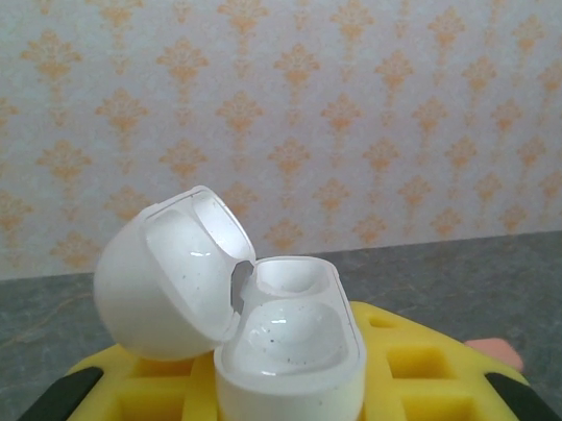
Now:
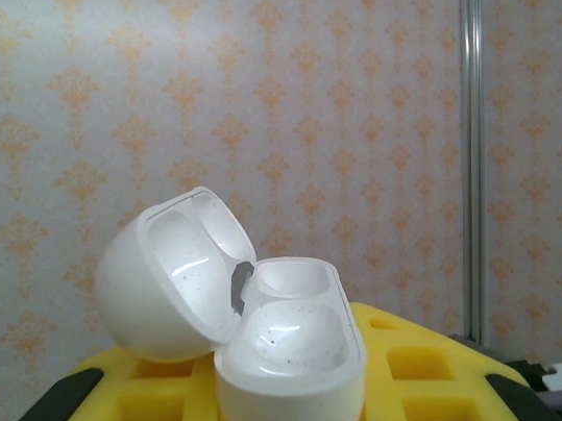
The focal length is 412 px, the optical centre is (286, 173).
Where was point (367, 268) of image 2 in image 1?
[493, 129]
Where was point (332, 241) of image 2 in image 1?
[459, 86]
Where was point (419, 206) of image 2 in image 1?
out of view
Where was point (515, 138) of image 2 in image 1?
out of view
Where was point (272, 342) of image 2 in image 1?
moved
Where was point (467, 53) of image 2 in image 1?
out of view
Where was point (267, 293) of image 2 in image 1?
moved
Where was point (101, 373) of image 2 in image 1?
on the gripper
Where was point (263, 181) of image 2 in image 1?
out of view
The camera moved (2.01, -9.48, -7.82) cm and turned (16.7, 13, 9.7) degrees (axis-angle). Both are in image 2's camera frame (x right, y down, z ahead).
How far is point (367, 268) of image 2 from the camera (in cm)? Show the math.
Same point in image 1: (493, 129)
Lens distortion: small
With the camera's turn undone = (493, 129) rotated by (-16.7, -13, -9.7) degrees = (387, 224)
Shift in y = 224 - 268 = -44 px
Pixels from centre = 224 - 173 = 51 px
Depth = (focal length × move down - pixels from centre × move ahead) / shift = (412 × (-9.48) - 51 × (-7.82)) / (-44) = (-3905.76 - (-398.82)) / (-44) = -3506.94 / (-44) = 79.7 cm
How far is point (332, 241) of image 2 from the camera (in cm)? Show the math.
Same point in image 1: (459, 86)
Lens distortion: small
With the camera's turn undone = (459, 86) rotated by (-16.7, -13, -9.7) degrees = (348, 191)
Shift in y = 191 - 241 = -50 px
Pixels from centre = 191 - 173 = 18 px
Depth = (focal length × move down - pixels from centre × move ahead) / shift = (412 × (-9.48) - 18 × (-7.82)) / (-50) = (-3905.76 - (-140.76)) / (-50) = -3765 / (-50) = 75.3 cm
